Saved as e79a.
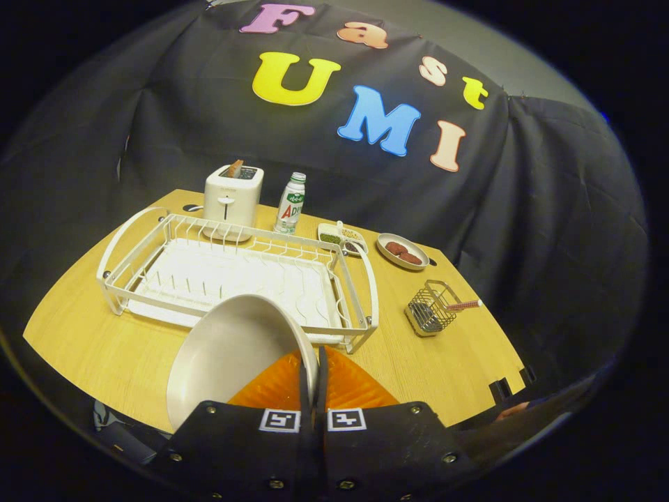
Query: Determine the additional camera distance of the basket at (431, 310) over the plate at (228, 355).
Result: 274 millimeters.
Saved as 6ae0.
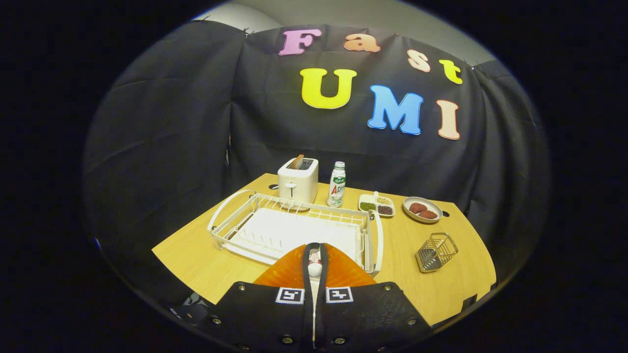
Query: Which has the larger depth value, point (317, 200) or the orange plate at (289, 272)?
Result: Point (317, 200).
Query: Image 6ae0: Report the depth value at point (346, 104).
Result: 802 millimeters.
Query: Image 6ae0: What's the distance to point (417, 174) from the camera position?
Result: 856 millimeters.
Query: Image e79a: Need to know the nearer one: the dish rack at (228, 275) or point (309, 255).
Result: The dish rack at (228, 275).
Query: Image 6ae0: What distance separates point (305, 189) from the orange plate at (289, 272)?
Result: 453 millimeters.
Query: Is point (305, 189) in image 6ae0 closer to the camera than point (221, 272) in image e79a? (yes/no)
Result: No.
